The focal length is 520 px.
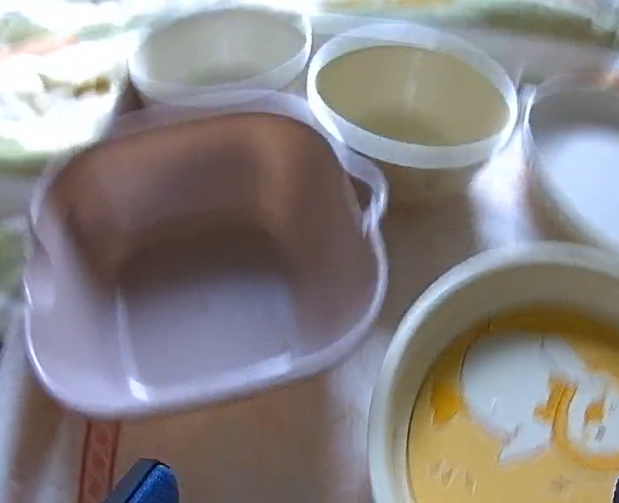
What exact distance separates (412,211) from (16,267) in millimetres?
438

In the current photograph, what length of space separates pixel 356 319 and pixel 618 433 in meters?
0.143

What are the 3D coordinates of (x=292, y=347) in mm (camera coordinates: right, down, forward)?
(-8, 44, 239)

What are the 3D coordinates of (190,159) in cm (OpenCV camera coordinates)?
(-6.1, -4.7, 25.7)

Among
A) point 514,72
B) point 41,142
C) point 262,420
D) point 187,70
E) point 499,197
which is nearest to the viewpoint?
point 262,420

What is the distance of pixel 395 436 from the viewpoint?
7.70 inches

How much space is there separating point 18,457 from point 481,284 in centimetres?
22.4

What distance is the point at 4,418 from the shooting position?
0.203 m

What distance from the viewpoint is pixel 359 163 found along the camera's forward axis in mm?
226

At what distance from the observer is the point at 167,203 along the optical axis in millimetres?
267

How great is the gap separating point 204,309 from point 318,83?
12.8 centimetres

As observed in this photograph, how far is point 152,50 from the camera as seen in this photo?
0.302m

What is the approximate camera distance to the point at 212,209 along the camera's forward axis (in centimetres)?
27.7

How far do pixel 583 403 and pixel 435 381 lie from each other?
0.076 meters

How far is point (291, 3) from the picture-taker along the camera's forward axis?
0.752 metres

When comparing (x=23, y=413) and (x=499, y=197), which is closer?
(x=23, y=413)

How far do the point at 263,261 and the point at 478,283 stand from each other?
109 mm

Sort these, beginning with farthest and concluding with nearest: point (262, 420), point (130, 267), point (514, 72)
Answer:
1. point (514, 72)
2. point (130, 267)
3. point (262, 420)

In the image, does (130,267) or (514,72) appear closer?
(130,267)

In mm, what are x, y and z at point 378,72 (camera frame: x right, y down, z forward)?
(38, -108, 298)

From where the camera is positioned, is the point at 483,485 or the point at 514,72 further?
the point at 514,72

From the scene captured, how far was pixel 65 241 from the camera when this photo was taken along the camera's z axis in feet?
0.720

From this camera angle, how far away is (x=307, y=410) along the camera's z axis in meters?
0.222
